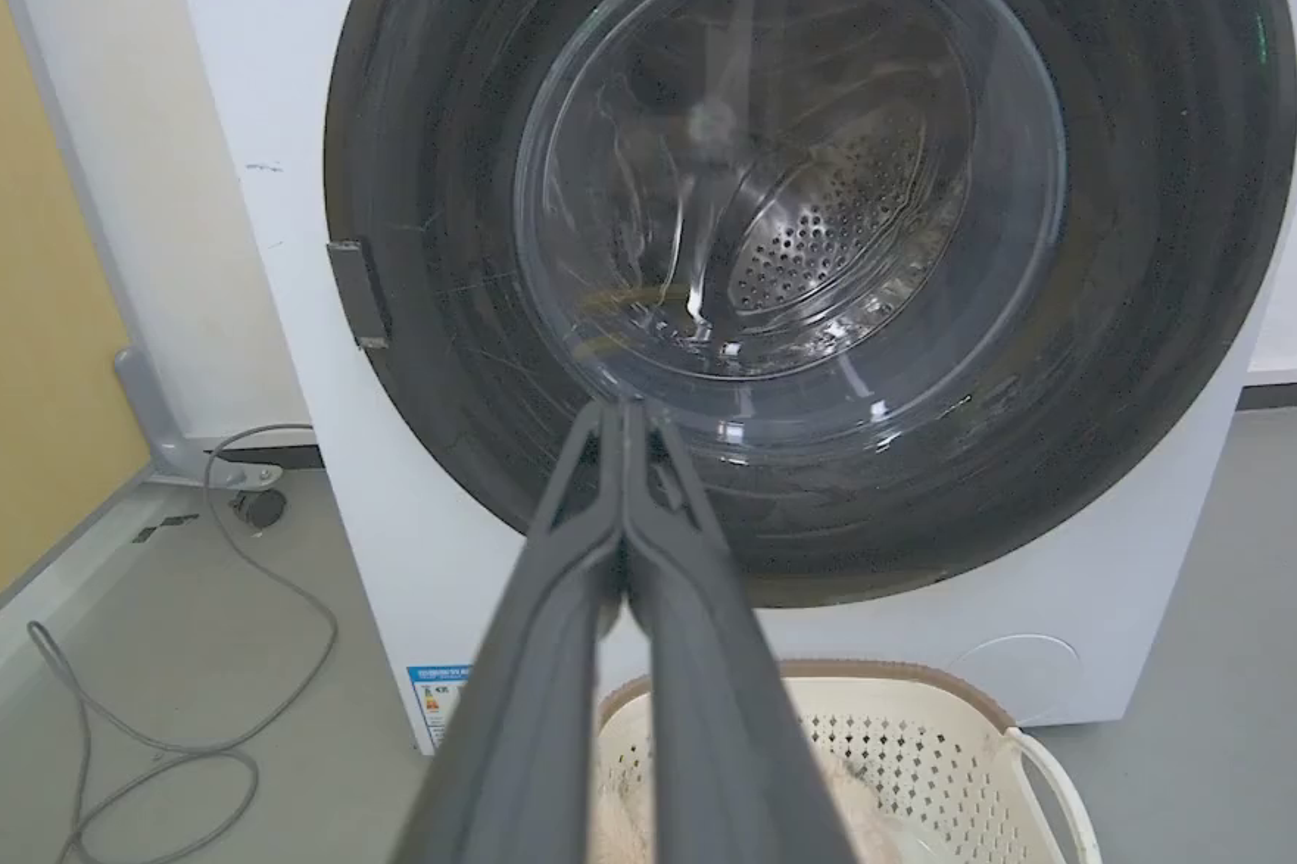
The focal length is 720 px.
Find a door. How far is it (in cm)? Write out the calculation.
Location: (1177, 236)
Edges: (331, 237), (1277, 237)
Apparent span = 1277 - 331 = 946 px
True span ≈ 48.9 cm
Depth = focal length · true span / apparent span = 720 · 48.9 / 946 = 37.2 cm
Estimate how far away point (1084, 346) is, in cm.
40.2
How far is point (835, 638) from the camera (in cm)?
55.3
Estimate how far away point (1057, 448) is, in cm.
42.4
